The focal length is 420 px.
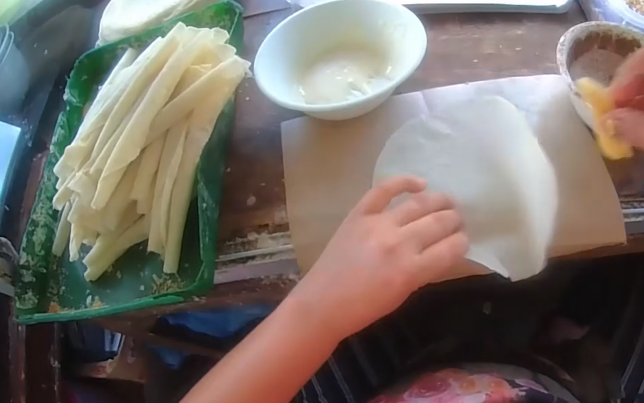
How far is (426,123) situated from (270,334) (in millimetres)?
232

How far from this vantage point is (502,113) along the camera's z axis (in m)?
0.331

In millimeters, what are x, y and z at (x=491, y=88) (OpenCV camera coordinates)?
(162, -120, 390)

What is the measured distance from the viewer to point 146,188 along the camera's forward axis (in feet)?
1.157

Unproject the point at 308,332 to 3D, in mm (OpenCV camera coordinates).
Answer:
(-12, 93, 295)

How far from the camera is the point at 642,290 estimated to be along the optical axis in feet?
1.553

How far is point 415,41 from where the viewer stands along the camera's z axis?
0.369 meters

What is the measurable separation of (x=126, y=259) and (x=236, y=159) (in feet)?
0.484

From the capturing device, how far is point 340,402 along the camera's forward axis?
18.38 inches

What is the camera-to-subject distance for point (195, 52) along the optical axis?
14.30 inches

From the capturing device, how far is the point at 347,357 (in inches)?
19.80

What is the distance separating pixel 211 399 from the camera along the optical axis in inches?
11.90

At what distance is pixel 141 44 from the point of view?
1.572 ft

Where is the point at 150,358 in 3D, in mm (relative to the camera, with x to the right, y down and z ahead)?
(-367, 280, 756)
